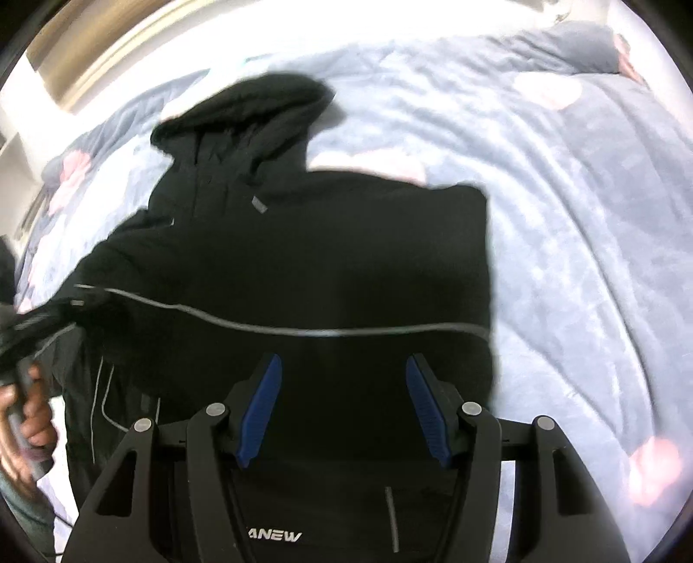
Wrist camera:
distance from camera to the pale blue blanket at pixel (563, 217)? No need to be exact. Reply in plain English.
It's roughly 212 millimeters from the lens.
If you measured from the camera, would the black hooded jacket at pixel (325, 243) or the spot at pixel (465, 364) be closer? Reply in plain English.
The spot at pixel (465, 364) is closer.
Estimate how far from the lens the spot at pixel (229, 327) is. No need to be exact. Reply in plain English.
It's roughly 196 millimeters from the lens.
How much distance separates the camera from the spot at pixel (265, 80)? No need to be exact. Reply in plain English.
About 276 millimeters from the camera.
